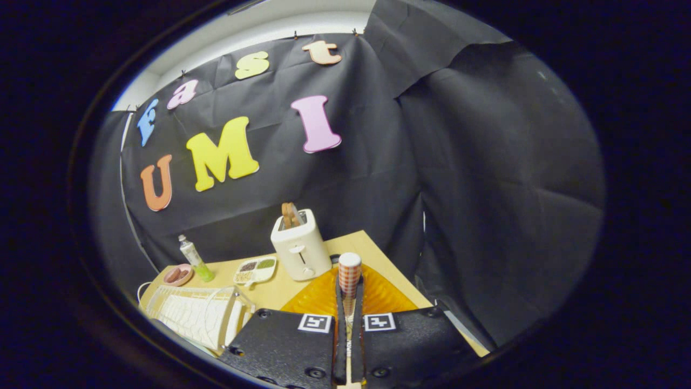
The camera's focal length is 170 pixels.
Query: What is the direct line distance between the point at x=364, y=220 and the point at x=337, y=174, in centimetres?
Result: 26.4
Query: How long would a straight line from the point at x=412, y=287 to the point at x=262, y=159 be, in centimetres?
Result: 69.3
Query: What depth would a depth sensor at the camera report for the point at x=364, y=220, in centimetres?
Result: 77.5
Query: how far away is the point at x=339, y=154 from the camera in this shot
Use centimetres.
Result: 69.2
